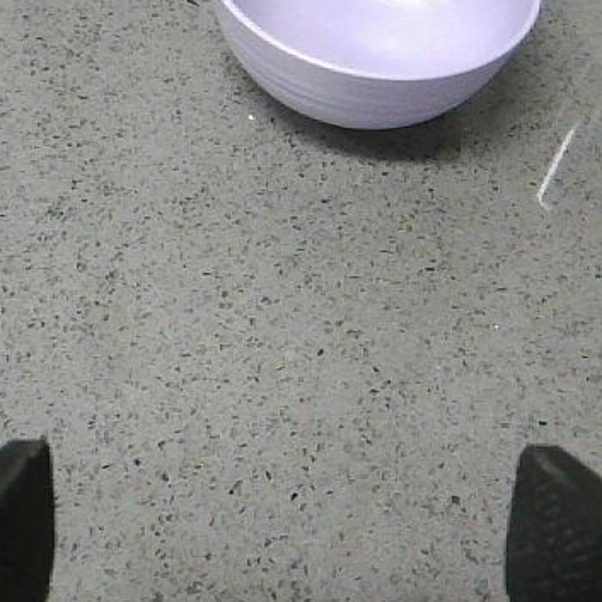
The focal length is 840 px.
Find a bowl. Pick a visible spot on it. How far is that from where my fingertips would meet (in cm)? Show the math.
Where the fingertips would meet: pixel (287, 503), depth: about 12.0 cm
Bowl: pixel (370, 21), depth: about 38.5 cm
Forward = object depth - fingertip depth = 38.5 - 12.0 = 26.5 cm
Right of the fingertips: about 3.8 cm
Down from the fingertips: about -15.4 cm
Straight-line distance = sqrt(forward^2 + right^2 + down^2) = sqrt(26.5^2 + 3.8^2 + (-15.4)^2) = 30.9 cm
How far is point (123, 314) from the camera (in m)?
0.303
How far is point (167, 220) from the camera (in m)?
0.328
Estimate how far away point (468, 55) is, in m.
0.362
